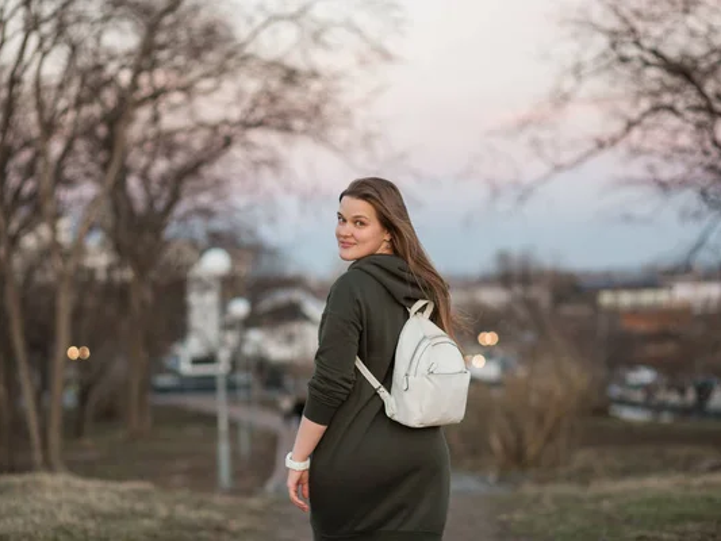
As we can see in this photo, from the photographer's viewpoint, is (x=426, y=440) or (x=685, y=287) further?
(x=685, y=287)

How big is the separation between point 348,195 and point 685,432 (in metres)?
25.2

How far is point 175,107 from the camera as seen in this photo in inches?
735

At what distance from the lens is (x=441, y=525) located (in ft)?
11.7

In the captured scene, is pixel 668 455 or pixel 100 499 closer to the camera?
pixel 100 499

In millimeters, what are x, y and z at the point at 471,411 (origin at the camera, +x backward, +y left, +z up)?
(-18156, -1838, -2343)

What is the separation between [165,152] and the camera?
22.1m

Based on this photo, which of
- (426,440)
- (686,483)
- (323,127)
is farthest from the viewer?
(323,127)

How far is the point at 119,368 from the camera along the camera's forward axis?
40.6m

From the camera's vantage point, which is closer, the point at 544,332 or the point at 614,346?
the point at 544,332

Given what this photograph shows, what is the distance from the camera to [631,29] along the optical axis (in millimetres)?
11145

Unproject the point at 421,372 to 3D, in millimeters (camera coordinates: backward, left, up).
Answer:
(-3421, -190, -319)

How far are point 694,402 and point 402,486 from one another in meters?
45.4

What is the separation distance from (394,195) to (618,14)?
8.31 metres

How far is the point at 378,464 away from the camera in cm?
344

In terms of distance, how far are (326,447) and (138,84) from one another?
40.8 feet

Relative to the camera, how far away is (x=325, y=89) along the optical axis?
15971mm

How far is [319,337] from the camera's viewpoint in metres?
3.44

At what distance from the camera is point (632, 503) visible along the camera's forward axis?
9185 mm

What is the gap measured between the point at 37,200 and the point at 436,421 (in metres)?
15.7

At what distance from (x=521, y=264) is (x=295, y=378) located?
2059cm

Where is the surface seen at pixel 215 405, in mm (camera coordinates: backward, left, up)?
(-56828, 7535, -7008)

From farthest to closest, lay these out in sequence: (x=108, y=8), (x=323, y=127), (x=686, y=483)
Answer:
(x=323, y=127)
(x=108, y=8)
(x=686, y=483)
